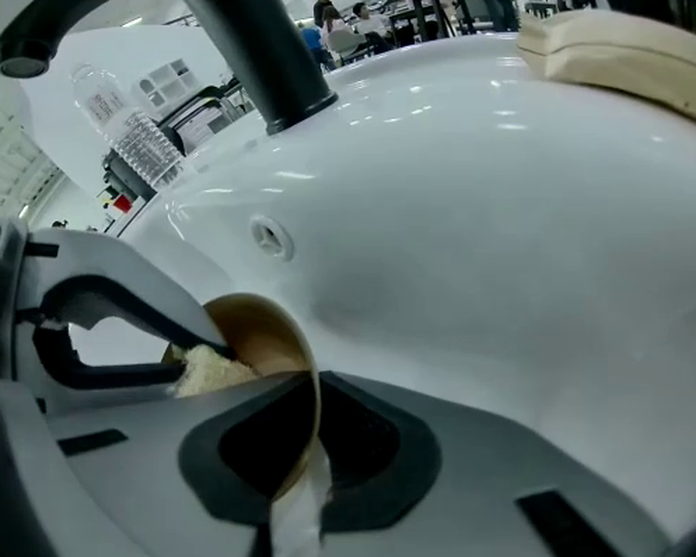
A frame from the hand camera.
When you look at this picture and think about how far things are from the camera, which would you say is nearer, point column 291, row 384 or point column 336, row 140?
point column 336, row 140

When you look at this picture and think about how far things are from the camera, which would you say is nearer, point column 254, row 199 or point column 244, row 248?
point column 254, row 199

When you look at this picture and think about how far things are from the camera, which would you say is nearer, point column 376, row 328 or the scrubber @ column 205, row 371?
the scrubber @ column 205, row 371

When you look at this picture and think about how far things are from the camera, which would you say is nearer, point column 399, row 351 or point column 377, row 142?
point column 377, row 142

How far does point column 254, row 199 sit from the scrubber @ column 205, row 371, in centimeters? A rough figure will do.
8 centimetres

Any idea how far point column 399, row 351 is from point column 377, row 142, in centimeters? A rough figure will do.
9 centimetres

